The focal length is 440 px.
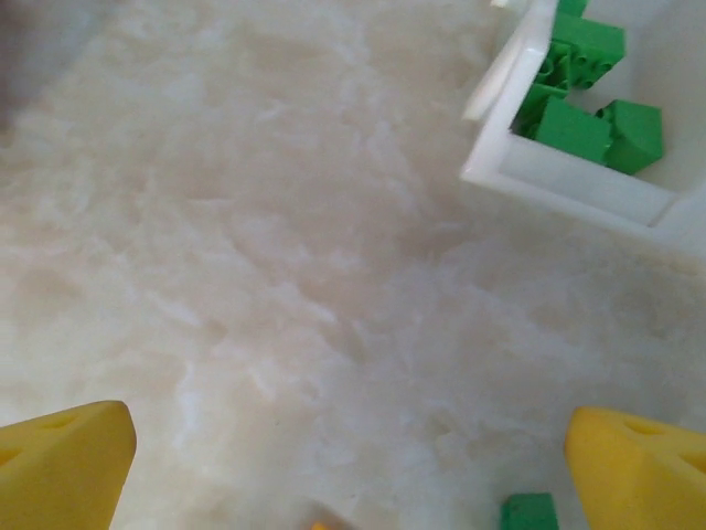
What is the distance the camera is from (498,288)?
24.2 cm

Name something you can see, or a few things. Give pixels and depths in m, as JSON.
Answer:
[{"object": "tray", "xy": [563, 182], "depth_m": 0.219}]

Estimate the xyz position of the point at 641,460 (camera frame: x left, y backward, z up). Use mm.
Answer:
(-49, -72, -32)

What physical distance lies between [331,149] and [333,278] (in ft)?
0.244

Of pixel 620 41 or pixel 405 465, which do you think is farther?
pixel 620 41

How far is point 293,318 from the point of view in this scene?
221 millimetres

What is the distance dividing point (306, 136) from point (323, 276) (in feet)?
0.267

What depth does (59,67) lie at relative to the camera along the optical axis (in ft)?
0.760

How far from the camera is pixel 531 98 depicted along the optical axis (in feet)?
0.797

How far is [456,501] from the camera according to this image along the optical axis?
0.696 feet

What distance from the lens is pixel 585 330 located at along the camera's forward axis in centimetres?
24.4

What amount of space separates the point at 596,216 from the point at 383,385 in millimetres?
142

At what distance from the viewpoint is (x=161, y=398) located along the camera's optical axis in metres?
0.202

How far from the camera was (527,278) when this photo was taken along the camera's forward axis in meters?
0.246

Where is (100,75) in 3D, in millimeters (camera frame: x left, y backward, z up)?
(134, -234, 105)

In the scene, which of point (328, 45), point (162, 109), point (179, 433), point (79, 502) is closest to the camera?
point (79, 502)

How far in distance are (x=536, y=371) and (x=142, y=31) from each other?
0.953ft

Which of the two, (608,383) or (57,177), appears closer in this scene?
(57,177)
